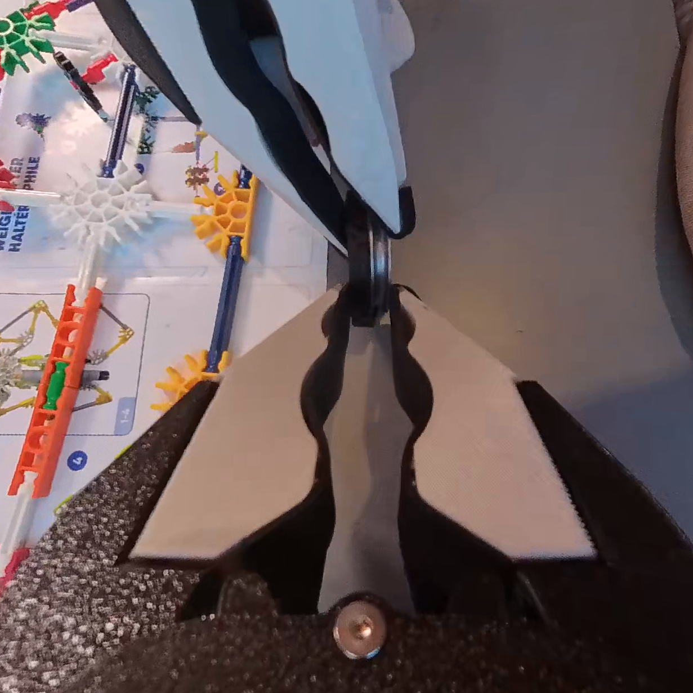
- the spot at pixel (86, 460) depth (from camera) (meters): 0.168
- distance from camera to the spot at pixel (62, 521) (meters): 0.073
- depth reading for the spot at pixel (295, 41) (meters): 0.115
- est. distance the spot at pixel (295, 41) to the spot at pixel (62, 521) (meters): 0.116
- camera distance the spot at pixel (323, 250) minus the spot at pixel (219, 51) (meters): 0.050
- depth to the spot at pixel (314, 463) (meters): 0.078
- 3D distance between the spot at pixel (314, 463) and the spot at pixel (219, 51) (meters): 0.122
- the spot at pixel (153, 451) distance to camera (meters): 0.082
